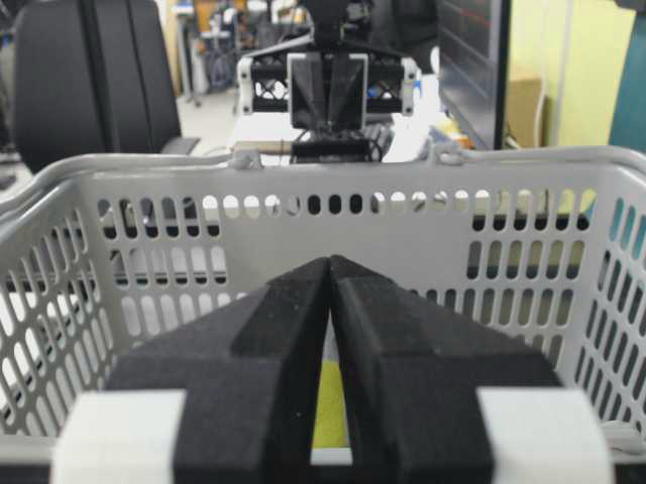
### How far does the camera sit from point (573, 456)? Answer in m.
I'd estimate 0.077 m.

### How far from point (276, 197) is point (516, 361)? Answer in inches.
They're about 13.6 in apart.

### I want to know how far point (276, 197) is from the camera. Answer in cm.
The depth is 42.1 cm.

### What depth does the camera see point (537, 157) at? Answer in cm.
About 40.4 cm.

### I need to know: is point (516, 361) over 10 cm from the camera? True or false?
false

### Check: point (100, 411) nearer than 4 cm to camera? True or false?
false

